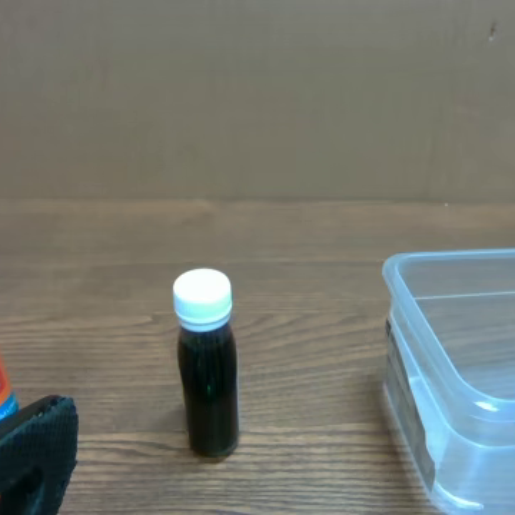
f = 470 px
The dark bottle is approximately 3 centimetres in width.
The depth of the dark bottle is 24 centimetres.
